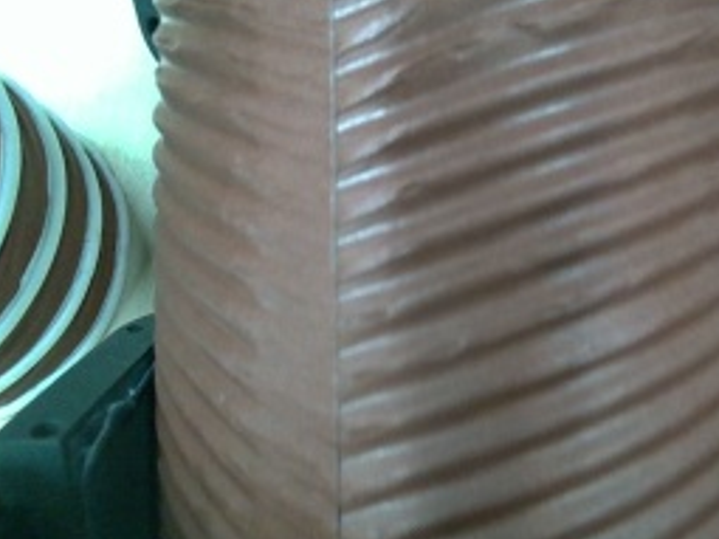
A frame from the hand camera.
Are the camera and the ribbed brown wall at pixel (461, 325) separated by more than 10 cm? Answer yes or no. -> no
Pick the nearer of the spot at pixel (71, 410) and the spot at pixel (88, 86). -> the spot at pixel (71, 410)
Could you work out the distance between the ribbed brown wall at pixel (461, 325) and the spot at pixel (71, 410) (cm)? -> 4.6 cm
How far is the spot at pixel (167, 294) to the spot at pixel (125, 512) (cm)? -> 2.7 cm
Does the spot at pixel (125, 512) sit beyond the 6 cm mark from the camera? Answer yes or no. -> yes
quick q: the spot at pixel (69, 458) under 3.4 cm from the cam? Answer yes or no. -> no
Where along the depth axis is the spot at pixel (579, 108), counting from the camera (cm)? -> 5.1 cm
